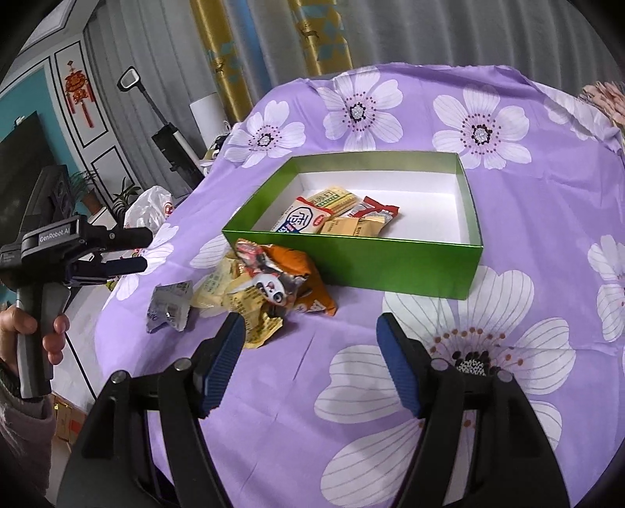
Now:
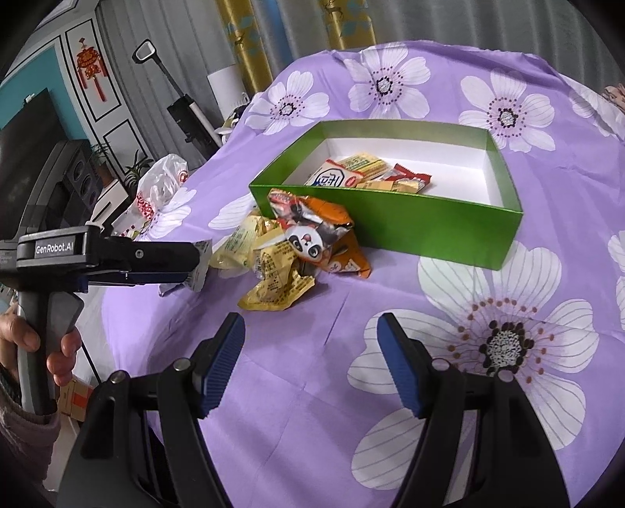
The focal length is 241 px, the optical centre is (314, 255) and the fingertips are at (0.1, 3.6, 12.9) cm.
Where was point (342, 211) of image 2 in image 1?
[302, 260]
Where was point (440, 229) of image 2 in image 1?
[403, 266]
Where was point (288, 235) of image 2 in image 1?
[255, 282]
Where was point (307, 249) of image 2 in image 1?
[271, 295]
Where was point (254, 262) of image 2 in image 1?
[229, 304]
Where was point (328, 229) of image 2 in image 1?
[288, 278]
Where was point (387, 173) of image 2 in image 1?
[356, 207]
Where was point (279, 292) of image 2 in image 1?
[252, 332]
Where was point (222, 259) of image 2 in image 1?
[202, 299]
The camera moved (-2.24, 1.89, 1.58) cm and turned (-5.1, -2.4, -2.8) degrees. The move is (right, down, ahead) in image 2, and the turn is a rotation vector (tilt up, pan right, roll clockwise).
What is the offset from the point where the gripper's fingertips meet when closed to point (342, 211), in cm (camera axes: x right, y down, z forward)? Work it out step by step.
Match in image 1: (302, 260)
Lens distortion: small
Corrected for the turn = (302, 260) rotated by (5.1, 2.4, 2.8) degrees = (312, 238)
Disparity in x = 312 - 342 = -30 px
Pixels from centre = 312 - 314 = -2 px
Depth = (focal length · move right - pixels from centre · move ahead) / disparity = (241 · (-2.24) - (-2) · 1.58) / (-30) = (-539.84 - (-3.16)) / (-30) = -536.68 / (-30) = 17.9 cm
Right of the camera = (x - centre x) · depth / focal length = (342 - 314) · 17.9 / 241 = 2.1 cm
Down from the camera = (y - centre y) · depth / focal length = (211 - 255) · 17.9 / 241 = -3.3 cm
Offset = (right, down, depth) - fingertips = (2.1, -3.3, 17.9) - (0.1, 3.6, 12.9) = (2.0, -6.9, 5.0) cm
Between the fingers? no
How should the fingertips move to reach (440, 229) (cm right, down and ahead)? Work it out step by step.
Match in image 1: (403, 266)
Lens distortion: too large to triangulate
Estimated depth ≈ 18.1 cm
Right of the camera ≈ 10.6 cm
Down from the camera ≈ -2.2 cm
Offset = (right, down, depth) - fingertips = (10.6, -2.2, 18.1) - (0.1, 3.6, 12.9) = (10.5, -5.8, 5.2) cm
Between the fingers? no
